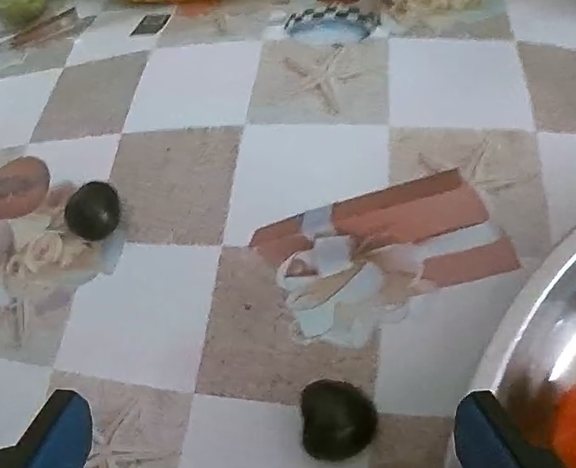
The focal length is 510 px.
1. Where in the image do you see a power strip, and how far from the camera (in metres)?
Not in frame
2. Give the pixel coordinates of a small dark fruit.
column 337, row 420
